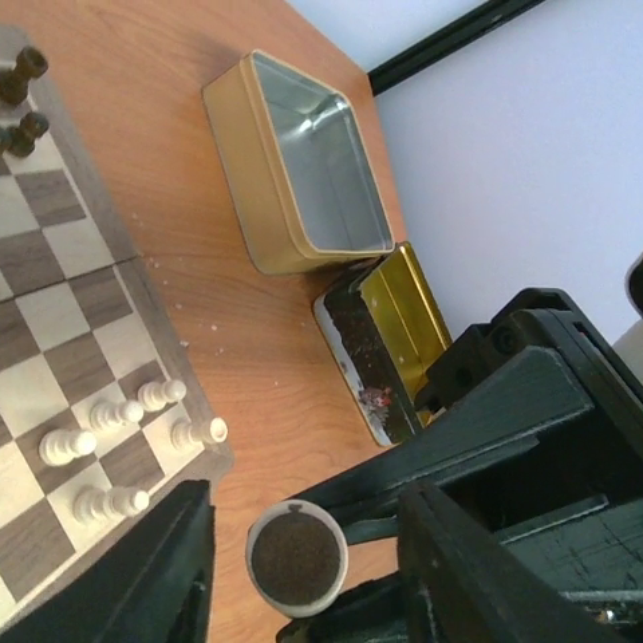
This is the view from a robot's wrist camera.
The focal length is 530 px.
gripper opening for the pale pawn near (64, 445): 1.5 centimeters
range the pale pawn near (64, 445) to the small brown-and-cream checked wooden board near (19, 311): 6.8 centimeters
